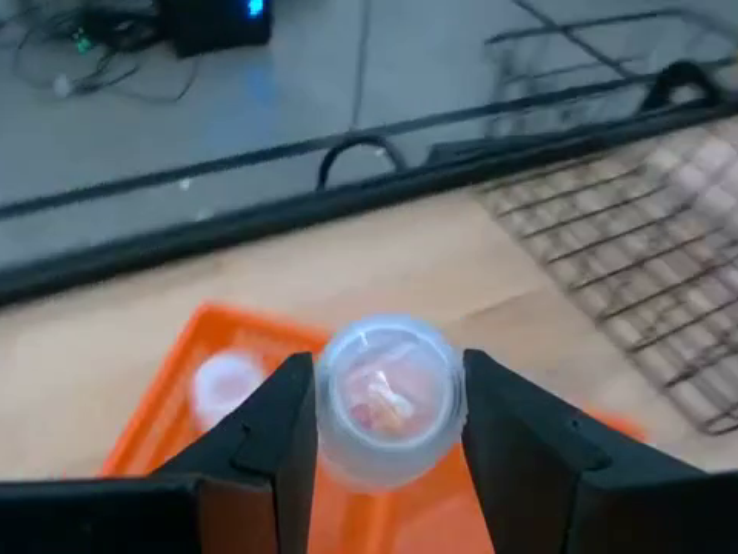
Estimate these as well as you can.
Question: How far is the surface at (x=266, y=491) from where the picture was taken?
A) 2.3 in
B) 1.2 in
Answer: A

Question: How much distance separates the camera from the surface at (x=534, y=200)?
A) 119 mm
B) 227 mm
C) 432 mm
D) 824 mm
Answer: C

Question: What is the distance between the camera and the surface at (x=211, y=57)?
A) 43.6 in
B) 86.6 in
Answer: B

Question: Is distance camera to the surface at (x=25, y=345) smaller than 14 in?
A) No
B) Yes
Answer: B

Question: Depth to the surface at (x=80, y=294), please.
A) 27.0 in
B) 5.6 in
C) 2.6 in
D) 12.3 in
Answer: D

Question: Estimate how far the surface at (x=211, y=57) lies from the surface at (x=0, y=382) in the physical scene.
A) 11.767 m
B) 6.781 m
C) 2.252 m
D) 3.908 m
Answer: C

